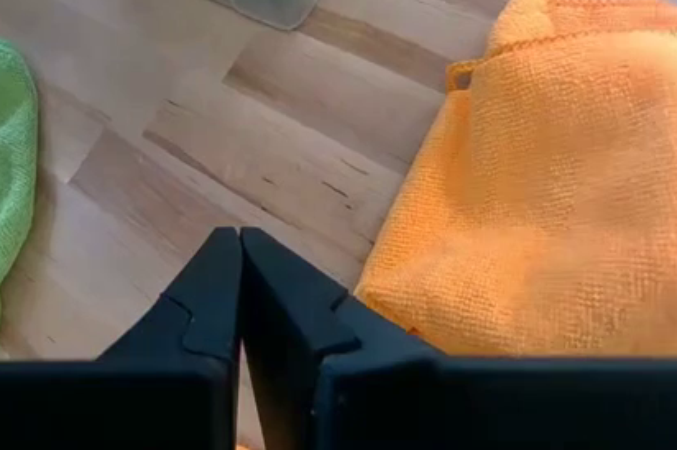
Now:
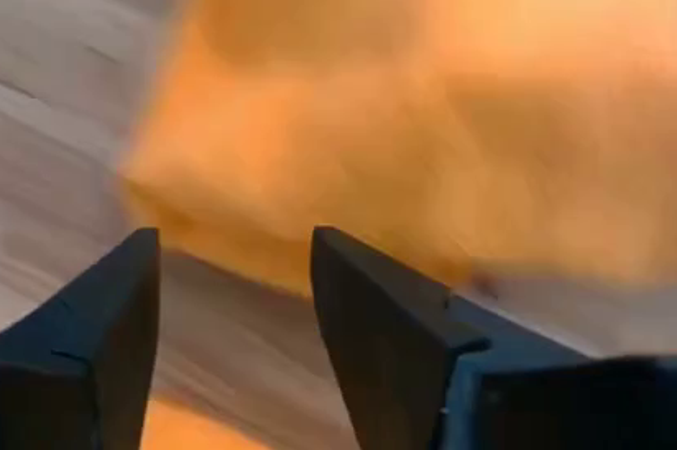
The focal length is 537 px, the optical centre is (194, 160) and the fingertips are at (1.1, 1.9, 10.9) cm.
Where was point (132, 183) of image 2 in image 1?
[378, 300]
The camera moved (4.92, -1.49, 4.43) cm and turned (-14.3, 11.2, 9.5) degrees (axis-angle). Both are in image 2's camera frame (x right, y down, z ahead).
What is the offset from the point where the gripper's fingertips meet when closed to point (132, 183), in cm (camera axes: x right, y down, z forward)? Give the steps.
Match in image 1: (378, 300)
Lens distortion: small
Without the rotation = (378, 300) rotated by (14.3, -11.2, -9.5) degrees = (272, 139)
Disparity in x = 272 - 132 = 140 px
Pixels from centre = 272 - 194 = 78 px
Depth = (focal length * move right - pixels from centre * move ahead) / disparity = (537 * 4.92 - 78 * 4.43) / 140 = (2642.04 - 345.54) / 140 = 2296.5 / 140 = 16.4 cm
Right of the camera = (x - centre x) * depth / focal length = (132 - 194) * 16.4 / 537 = -1.9 cm
Down from the camera = (y - centre y) * depth / focal length = (183 - 160) * 16.4 / 537 = 0.7 cm
Offset = (right, down, depth) - fingertips = (-1.9, 0.7, 16.4) - (1.1, 1.9, 10.9) = (-3.0, -1.2, 5.5) cm
Is that point where the fingertips would close? no
